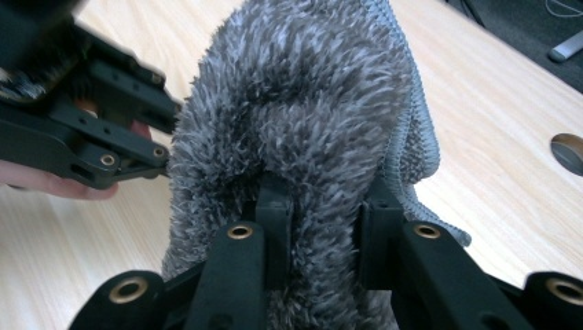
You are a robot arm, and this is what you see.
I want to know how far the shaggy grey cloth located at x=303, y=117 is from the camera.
7.9 centimetres
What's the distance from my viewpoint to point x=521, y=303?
6.1 centimetres
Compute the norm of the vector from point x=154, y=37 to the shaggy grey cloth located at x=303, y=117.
31.9 centimetres
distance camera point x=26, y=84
12.5 centimetres
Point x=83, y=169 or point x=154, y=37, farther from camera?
point x=154, y=37
